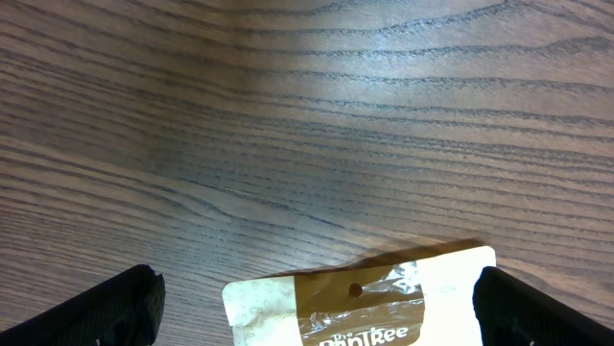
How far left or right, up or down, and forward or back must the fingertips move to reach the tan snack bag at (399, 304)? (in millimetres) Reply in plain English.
The TCP reaches the tan snack bag after a tool-frame translation of 51 mm to the right, 68 mm down and 51 mm forward.
